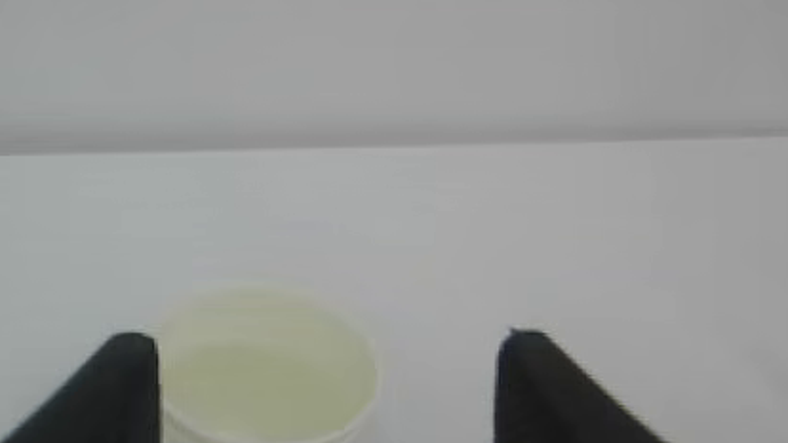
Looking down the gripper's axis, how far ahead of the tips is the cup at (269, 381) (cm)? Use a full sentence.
For the fingertips to be even with the cup at (269, 381), the arm must advance 16.3 cm.

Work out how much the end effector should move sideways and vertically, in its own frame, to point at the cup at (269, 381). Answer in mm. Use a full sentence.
Move the gripper 18 mm to the left and 110 mm down.

